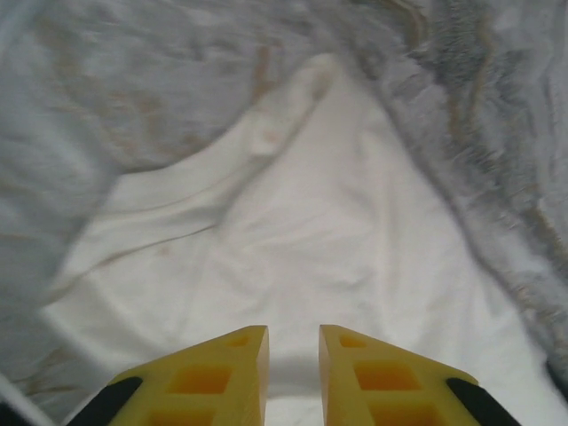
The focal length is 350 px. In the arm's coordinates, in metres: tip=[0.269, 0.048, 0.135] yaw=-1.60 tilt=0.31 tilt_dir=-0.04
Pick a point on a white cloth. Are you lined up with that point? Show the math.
White cloth: at (303, 224)
Where the gripper would land: (292, 243)
Gap right in the image ≈ 0.006 m
Gap up in the image ≈ 0.011 m
Image right, in the arm's axes = (cos(yaw), sin(yaw)) = (cos(-1.60), sin(-1.60)) = (-0.029, -1.000)
Image up, in the arm's axes = (-sin(yaw), cos(yaw)) = (1.000, -0.029)
Move = gap right × image right + gap up × image up = 0.006 × (-0.029, -1.000) + 0.011 × (1.000, -0.029) = (0.011, -0.006) m
Target = tip + move = (0.269, 0.048) + (0.011, -0.006) = (0.280, 0.042) m
Length of the move = √(0.011² + (-0.006)²) = 0.013 m
Lined up (within 0.02 m)? 0.013 < 0.02, so yes
